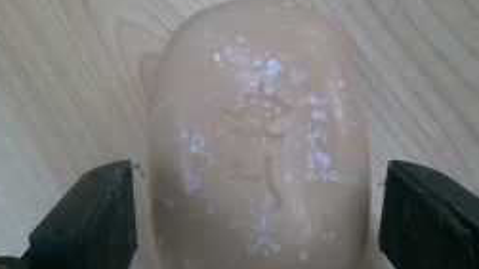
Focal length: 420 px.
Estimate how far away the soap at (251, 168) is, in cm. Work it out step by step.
Real size ≈ 4.6 cm
Endpoints: (149, 168), (367, 168)
Apparent size = 367 - 149 = 218 px
Depth = focal length * real size / apparent size = 420 * 4.6 / 218 = 8.9 cm
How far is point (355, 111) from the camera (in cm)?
8.6
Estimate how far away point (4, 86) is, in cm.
14.0
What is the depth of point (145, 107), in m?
0.133
